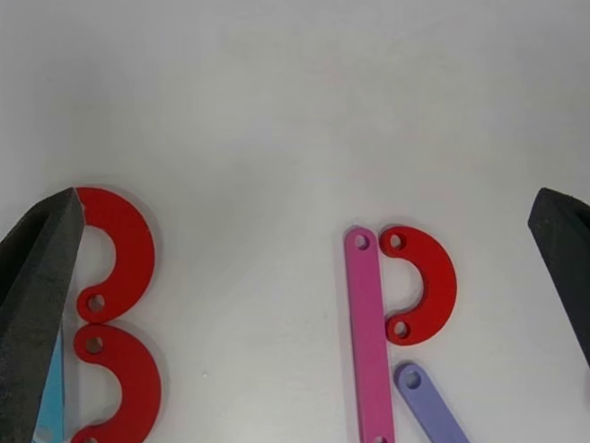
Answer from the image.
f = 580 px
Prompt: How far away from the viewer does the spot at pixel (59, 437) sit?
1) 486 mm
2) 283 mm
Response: 2)

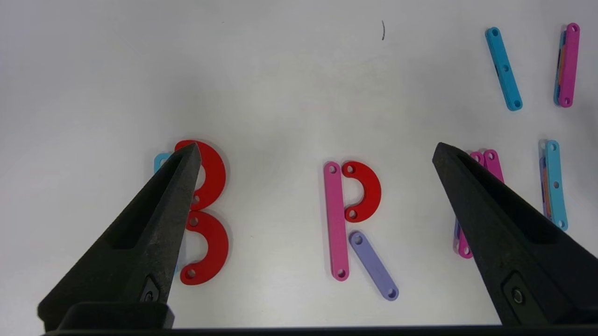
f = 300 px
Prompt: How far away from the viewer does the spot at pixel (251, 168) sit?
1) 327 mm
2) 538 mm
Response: 1)

